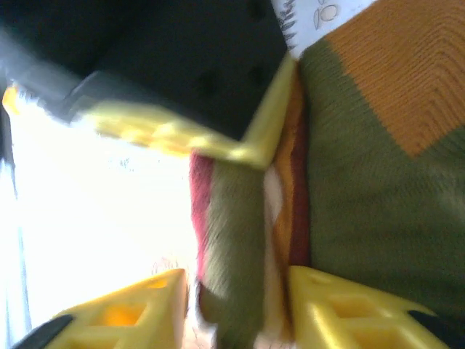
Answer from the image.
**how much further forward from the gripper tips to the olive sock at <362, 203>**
about 0.8 centimetres

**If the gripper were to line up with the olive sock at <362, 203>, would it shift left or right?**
right

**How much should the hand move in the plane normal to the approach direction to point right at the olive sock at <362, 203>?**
right: 4.0 centimetres / up: 2.5 centimetres

